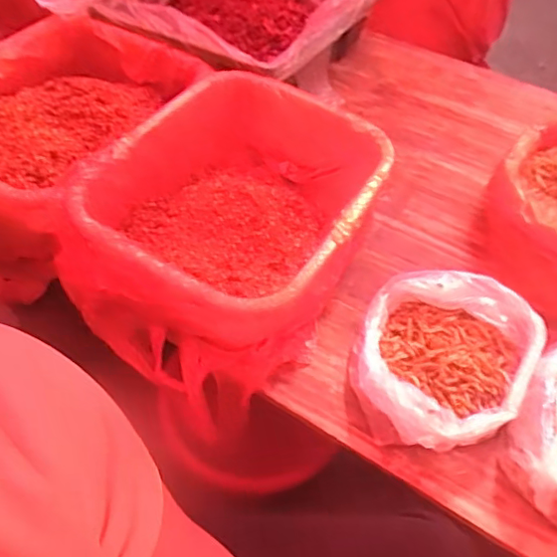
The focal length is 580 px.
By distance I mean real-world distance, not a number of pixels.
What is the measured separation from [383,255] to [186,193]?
0.297m

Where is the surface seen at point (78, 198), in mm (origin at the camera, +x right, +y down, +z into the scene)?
(-235, -94, 679)

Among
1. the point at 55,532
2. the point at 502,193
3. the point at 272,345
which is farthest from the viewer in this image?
the point at 502,193

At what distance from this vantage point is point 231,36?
1060 millimetres

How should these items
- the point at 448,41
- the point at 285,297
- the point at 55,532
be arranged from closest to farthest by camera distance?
1. the point at 55,532
2. the point at 285,297
3. the point at 448,41

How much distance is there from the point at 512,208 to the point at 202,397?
1.558ft

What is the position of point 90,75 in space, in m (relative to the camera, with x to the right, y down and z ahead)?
(-0.310, -0.334, 0.953)

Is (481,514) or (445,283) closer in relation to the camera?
(481,514)

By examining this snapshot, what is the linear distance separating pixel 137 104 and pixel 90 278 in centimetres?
34.8

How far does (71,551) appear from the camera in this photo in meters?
0.239

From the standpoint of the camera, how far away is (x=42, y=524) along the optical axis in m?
0.227

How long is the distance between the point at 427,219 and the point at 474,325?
0.768 feet

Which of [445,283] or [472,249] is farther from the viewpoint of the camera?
[472,249]

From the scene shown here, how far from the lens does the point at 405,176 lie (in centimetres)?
96.0

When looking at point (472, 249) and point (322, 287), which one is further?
point (472, 249)

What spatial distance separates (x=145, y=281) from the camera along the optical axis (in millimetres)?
637

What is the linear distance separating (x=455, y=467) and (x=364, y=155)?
432mm

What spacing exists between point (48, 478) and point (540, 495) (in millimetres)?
530

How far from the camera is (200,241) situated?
791 mm

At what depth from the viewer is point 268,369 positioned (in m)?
0.690

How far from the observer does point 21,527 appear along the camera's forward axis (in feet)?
0.730

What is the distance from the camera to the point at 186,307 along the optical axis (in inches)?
25.01

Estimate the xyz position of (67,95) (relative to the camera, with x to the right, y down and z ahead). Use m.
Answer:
(-0.320, -0.276, 0.878)
